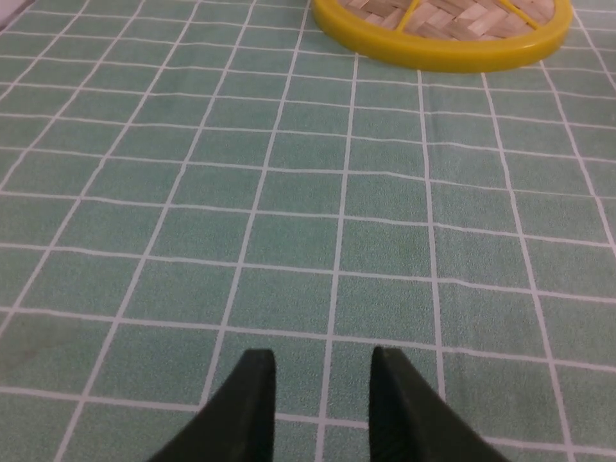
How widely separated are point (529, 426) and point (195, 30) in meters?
0.394

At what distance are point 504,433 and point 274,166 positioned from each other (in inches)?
7.70

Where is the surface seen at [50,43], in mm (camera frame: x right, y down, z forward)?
(-204, -148, 460)

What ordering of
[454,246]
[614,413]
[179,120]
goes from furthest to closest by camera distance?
[179,120], [454,246], [614,413]

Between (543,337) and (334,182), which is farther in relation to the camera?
(334,182)

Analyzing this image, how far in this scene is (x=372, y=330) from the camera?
263 millimetres

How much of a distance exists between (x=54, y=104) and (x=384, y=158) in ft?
0.740

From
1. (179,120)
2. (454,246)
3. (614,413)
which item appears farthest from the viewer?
(179,120)

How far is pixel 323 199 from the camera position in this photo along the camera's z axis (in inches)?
13.00

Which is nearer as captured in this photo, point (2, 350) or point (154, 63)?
point (2, 350)

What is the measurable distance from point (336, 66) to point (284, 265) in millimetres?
213

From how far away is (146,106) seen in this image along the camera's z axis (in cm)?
39.6

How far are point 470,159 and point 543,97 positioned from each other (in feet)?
0.343

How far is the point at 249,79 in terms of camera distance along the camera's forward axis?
42.6 cm

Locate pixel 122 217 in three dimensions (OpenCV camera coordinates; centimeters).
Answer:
(-10.0, -0.7, 31.3)

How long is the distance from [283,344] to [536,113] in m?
0.262

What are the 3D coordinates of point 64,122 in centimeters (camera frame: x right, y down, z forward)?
(-15.9, -7.1, 37.9)

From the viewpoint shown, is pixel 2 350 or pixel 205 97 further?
pixel 205 97

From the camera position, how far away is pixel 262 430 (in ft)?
0.344

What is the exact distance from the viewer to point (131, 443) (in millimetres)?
219

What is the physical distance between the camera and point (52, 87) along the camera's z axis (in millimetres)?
411

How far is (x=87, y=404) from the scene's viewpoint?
0.754ft

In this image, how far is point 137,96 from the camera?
0.405m
